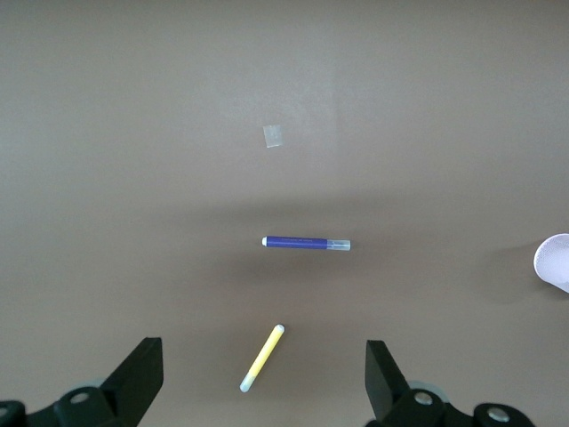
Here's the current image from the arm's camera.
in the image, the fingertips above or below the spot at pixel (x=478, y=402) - Above.
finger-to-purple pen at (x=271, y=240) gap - 36.1 cm.
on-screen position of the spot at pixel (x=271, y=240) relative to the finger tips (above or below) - Above.
